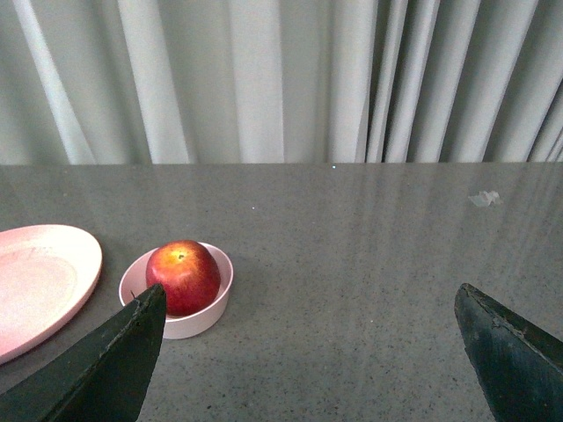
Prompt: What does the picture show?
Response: A robot gripper faces a dark grey speckled surface with a pink plate, a pink bowl holding a round red fruit, and a small grey scrap, in front of a pale, curtain-like backdrop.

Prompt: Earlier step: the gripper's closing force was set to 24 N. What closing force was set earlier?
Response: The closing force was set to 24 N.

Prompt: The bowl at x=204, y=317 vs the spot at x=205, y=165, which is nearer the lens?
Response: the bowl at x=204, y=317

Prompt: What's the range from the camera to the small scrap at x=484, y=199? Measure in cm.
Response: 60.3 centimeters

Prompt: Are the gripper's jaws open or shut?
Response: Open

